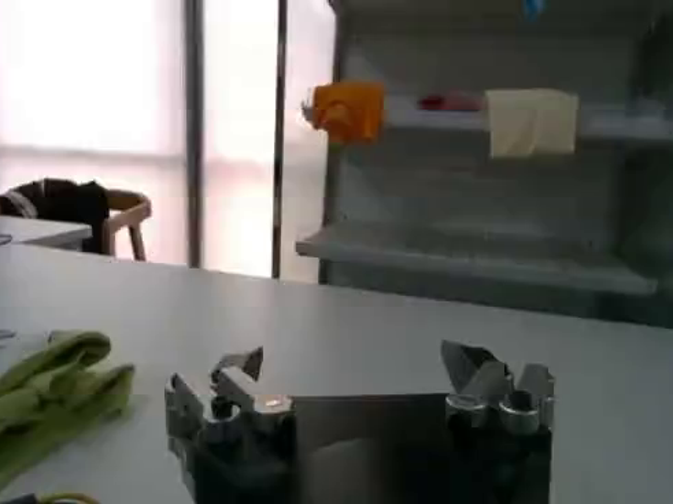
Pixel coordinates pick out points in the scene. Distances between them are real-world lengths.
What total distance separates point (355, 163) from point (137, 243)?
0.895 metres

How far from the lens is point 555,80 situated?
137.1 centimetres

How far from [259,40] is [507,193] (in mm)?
1128

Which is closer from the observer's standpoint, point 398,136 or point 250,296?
point 250,296

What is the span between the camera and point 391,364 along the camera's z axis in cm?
44.3

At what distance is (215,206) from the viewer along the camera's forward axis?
2.009 m

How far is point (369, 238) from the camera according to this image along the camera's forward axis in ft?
4.390

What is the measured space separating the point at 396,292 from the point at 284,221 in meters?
0.551

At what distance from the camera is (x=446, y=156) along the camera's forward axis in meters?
1.466

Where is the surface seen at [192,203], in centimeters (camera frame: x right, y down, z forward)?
(-63.5, -21.4, 202.0)

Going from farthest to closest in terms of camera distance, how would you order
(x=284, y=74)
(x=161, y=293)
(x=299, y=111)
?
(x=299, y=111) → (x=284, y=74) → (x=161, y=293)

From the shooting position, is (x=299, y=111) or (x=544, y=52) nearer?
(x=299, y=111)

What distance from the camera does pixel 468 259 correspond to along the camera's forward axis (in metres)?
1.168

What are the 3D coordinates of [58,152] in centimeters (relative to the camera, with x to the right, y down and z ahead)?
(-135.9, -48.4, 223.3)

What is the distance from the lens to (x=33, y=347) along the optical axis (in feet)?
1.437

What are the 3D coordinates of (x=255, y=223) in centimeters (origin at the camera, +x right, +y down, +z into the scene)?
(-34.8, -12.0, 196.7)

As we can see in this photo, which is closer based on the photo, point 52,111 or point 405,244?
point 405,244

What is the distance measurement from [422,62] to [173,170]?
3.929 feet

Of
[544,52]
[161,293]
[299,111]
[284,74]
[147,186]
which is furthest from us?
[147,186]

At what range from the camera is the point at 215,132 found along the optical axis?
1.942 m

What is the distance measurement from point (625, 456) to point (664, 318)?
0.901 meters

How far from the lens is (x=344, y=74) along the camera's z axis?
1.539m

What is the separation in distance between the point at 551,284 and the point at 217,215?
141.5cm
